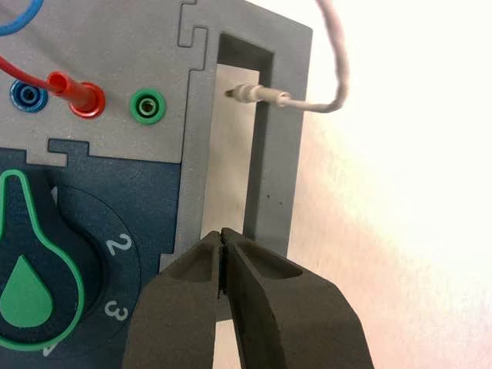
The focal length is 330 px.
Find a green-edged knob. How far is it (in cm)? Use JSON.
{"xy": [26, 295], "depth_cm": 10.6}
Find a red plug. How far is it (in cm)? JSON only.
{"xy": [79, 95], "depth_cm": 10.9}
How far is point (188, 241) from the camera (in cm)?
12.5
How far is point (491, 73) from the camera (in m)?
0.21
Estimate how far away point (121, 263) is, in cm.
12.5
